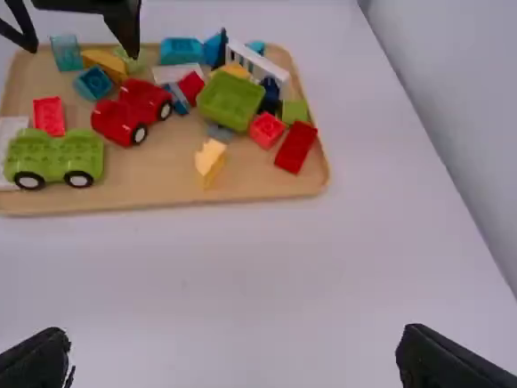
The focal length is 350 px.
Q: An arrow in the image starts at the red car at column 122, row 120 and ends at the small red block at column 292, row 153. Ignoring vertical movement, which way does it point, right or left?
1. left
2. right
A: 2
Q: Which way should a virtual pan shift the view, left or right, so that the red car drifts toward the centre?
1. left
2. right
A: 1
